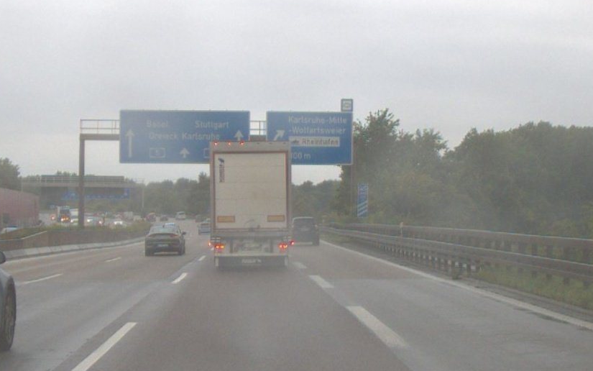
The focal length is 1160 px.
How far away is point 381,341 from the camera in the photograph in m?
15.7

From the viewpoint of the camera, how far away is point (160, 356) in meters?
13.6

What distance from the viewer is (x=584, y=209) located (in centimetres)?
3385

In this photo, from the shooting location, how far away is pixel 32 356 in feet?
44.9

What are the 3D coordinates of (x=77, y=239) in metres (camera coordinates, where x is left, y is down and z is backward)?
(15.09, 3.58, -79.51)

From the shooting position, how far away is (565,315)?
19.5 metres

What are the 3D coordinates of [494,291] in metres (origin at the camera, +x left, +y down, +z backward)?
(-4.35, 2.23, -25.57)

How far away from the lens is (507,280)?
27320mm

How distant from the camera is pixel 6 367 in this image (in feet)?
40.9

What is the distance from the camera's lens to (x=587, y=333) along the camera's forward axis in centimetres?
1665

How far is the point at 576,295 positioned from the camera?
21.5 metres

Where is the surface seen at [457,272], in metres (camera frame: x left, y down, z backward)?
(-4.37, 2.25, -31.61)
